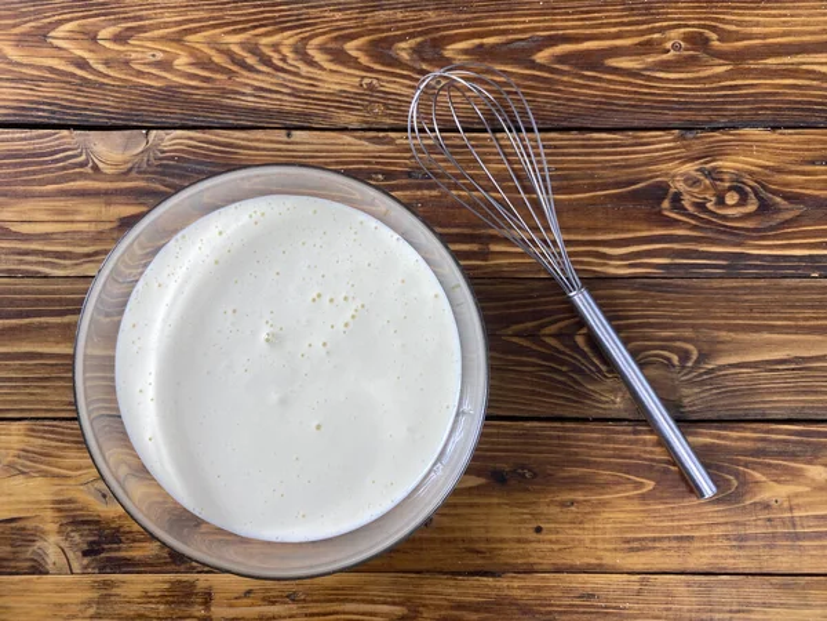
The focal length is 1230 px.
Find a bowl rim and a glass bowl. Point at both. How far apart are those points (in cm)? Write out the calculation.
Bowl rim: at (101, 457), depth ~ 61.7 cm
Glass bowl: at (116, 435), depth ~ 63.4 cm
Difference in the image plane ~ 1.0 cm
Depth difference = 63.4 - 61.7 = 1.7 cm
Distance = sqrt(difference in the image plane**2 + depth difference**2) = sqrt(1.0**2 + 1.7**2) = 2.0 cm
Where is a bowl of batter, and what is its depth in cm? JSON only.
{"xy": [281, 373], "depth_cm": 61.5}
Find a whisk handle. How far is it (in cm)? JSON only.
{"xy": [644, 393], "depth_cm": 64.4}
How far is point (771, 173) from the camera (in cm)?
67.4
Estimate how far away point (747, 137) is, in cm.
67.4
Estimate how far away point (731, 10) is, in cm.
67.4
